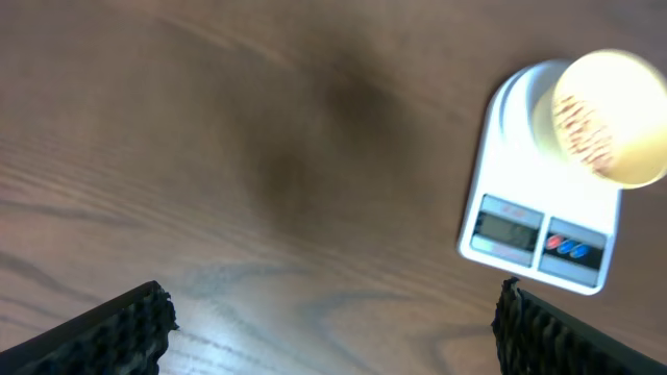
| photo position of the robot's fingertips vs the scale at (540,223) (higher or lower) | Lower. |
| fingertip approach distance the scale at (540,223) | 205 mm. |
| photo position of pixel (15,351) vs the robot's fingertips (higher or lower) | Lower. |
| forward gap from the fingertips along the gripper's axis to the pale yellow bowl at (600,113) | 252 mm. |
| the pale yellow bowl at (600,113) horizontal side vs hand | Right. |
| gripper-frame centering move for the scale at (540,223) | 196 mm right, 100 mm down. |
